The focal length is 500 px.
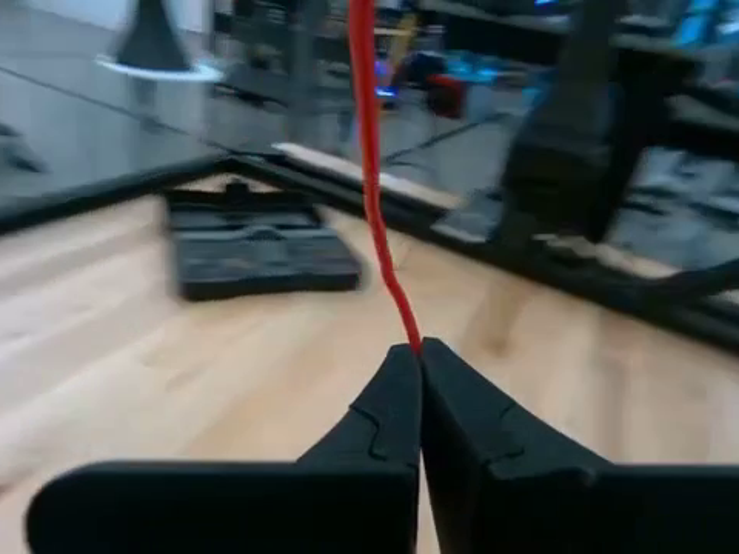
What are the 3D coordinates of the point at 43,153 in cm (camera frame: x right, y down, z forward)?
(-174.1, -66.2, 263.8)

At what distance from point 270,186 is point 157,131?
3054mm

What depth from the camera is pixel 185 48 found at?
1817 mm

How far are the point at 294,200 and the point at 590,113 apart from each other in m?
0.323

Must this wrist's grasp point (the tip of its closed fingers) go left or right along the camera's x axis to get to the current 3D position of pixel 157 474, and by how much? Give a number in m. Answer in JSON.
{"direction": "left", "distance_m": 0.024}

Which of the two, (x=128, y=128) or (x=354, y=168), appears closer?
(x=354, y=168)

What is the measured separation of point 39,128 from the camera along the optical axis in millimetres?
2948

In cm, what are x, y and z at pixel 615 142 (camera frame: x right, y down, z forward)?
(41.7, -22.9, 84.8)

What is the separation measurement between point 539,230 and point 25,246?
0.484 metres

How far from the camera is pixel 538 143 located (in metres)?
0.460

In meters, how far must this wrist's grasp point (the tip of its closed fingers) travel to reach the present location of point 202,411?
0.226

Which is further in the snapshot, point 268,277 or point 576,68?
point 576,68

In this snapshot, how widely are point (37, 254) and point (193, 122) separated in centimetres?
349.4

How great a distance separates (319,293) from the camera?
43.9 cm

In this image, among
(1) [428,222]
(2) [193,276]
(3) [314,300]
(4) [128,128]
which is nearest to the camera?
(2) [193,276]

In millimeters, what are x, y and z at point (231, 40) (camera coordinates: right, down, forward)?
(-982, -1682, 3544)

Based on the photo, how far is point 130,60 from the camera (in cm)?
171.1

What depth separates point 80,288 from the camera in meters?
0.383

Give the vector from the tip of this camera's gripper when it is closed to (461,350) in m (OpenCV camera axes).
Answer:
(0.064, 0.038, 0.290)

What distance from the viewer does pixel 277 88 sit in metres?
3.175

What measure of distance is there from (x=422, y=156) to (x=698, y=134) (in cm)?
277.1

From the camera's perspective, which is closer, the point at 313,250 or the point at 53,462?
the point at 53,462

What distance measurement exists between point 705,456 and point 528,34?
683 mm

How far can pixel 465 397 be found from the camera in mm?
77

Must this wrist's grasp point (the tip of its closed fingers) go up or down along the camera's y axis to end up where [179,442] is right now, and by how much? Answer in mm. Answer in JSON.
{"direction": "down", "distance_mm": 72}

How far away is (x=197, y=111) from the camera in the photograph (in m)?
3.842

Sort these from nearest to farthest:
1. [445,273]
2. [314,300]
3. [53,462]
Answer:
[53,462]
[314,300]
[445,273]
